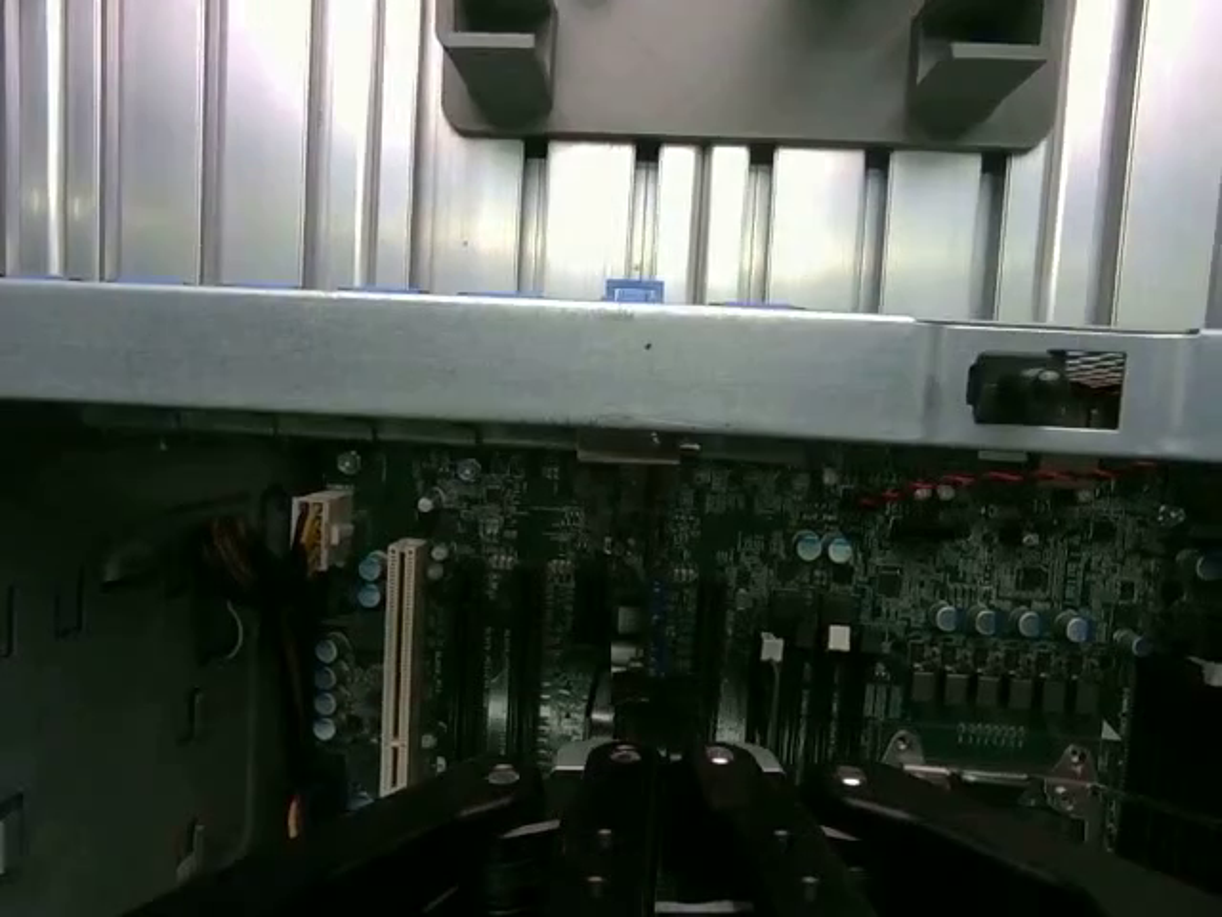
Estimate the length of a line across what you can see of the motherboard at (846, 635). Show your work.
Real span ≈ 27.2 cm
Opposite edges: (328, 605), (1148, 654)
Span in pixels = √((1148 - 328)² + (654 - 605)²) = 821 px
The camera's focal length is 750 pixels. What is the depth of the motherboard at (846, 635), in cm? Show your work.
Distance = focal length × real span / span in pixels = 750 × 27.2 / 821 = 24.8 cm
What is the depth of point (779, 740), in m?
0.25
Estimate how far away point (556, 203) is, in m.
0.27
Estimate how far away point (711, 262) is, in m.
0.27
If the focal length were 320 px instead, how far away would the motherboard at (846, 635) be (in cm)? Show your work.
Distance = focal length × real span / span in pixels = 320 × 27.2 / 821 = 10.6 cm
